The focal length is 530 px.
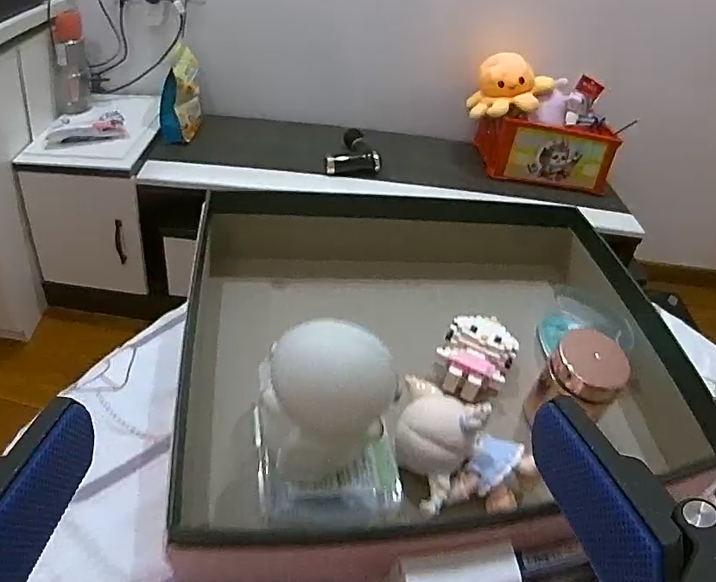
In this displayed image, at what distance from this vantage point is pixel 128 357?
290 mm

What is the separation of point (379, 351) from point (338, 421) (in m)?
0.029

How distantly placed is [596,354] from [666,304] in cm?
161.7

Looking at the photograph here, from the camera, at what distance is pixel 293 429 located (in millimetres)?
198

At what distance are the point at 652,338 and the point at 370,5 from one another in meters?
1.123

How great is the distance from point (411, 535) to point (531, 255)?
0.271 metres

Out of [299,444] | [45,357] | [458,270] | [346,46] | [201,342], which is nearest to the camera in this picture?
[299,444]

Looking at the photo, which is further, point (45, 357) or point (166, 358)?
point (45, 357)

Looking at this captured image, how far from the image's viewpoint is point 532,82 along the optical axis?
44.21 inches

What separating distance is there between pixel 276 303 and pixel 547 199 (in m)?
1.007

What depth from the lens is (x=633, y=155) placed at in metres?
1.419

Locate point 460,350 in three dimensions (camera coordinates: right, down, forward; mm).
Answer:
(58, 34, 298)

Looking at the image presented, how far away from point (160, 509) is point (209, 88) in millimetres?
1251

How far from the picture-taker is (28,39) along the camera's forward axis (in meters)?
0.919

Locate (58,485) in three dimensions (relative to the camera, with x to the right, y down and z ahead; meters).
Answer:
(-0.056, 0.039, 0.086)

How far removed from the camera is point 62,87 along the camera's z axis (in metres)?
1.097

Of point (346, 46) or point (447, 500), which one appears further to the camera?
point (346, 46)

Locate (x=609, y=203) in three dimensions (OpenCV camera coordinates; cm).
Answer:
(63.7, -20.7, 122.3)

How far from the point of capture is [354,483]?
0.710 ft

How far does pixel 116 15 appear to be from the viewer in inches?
43.56

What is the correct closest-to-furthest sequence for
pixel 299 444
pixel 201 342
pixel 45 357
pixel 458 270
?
pixel 299 444 < pixel 201 342 < pixel 458 270 < pixel 45 357

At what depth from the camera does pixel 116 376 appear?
0.907ft

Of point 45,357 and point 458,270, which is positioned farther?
point 45,357
